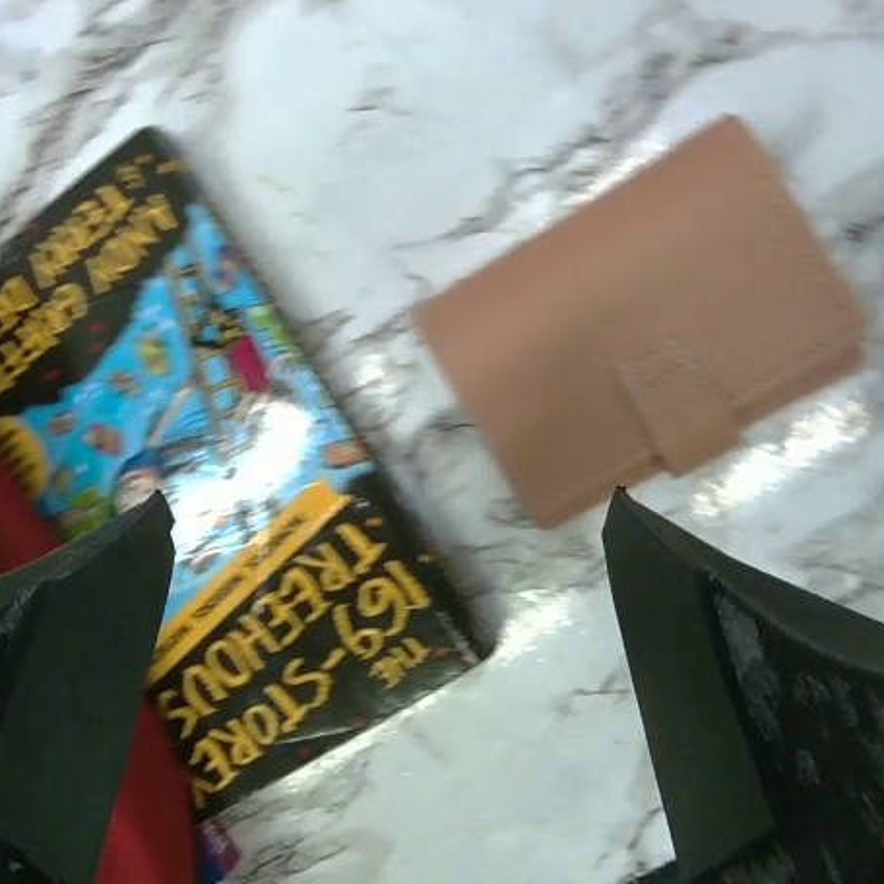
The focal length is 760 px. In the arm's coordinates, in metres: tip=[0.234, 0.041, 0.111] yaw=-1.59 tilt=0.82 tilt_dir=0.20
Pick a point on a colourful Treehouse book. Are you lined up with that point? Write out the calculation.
Colourful Treehouse book: at (212, 514)
Spot straight below the gripper: (468, 461)
Offset right in the image ≈ -0.080 m
Offset up in the image ≈ -0.016 m
Image right, in the arm's axes = (cos(yaw), sin(yaw)) = (cos(-1.59), sin(-1.59)) = (-0.019, -1.000)
Image up, in the arm's axes = (-sin(yaw), cos(yaw)) = (1.000, -0.019)
Move = offset right × image right + offset up × image up = -0.080 × (-0.019, -1.000) + (-0.016) × (1.000, -0.019) = (-0.014, 0.080) m
Target = tip + move = (0.234, 0.041) + (-0.014, 0.080) = (0.220, 0.121) m
Distance to move = √((-0.014)² + 0.080²) = 0.081 m
Lined up (within 0.02 m)? 0.081 ≥ 0.02, so no
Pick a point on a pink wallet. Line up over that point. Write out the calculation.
Pink wallet: at (646, 322)
Spot straight below the gripper: (468, 461)
Offset right in the image ≈ 0.053 m
Offset up in the image ≈ 0.043 m
Image right, in the arm's axes = (cos(yaw), sin(yaw)) = (cos(-1.59), sin(-1.59)) = (-0.019, -1.000)
Image up, in the arm's axes = (-sin(yaw), cos(yaw)) = (1.000, -0.019)
Move = offset right × image right + offset up × image up = 0.053 × (-0.019, -1.000) + 0.043 × (1.000, -0.019) = (0.042, -0.054) m
Target = tip + move = (0.234, 0.041) + (0.042, -0.054) = (0.276, -0.013) m
Distance to move = √(0.042² + (-0.054)²) = 0.068 m
Already lined up (within 0.02 m)? 0.068 ≥ 0.02, so no
